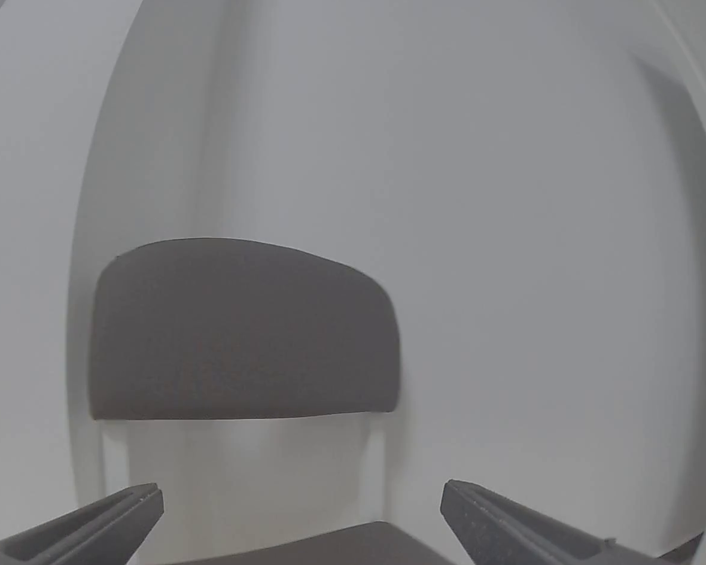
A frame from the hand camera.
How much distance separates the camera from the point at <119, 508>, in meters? 0.053 m.
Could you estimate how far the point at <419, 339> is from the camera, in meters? 0.526 m.
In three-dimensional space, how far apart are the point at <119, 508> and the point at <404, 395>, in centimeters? 49.9 cm.
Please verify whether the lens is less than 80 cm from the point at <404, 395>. Yes.
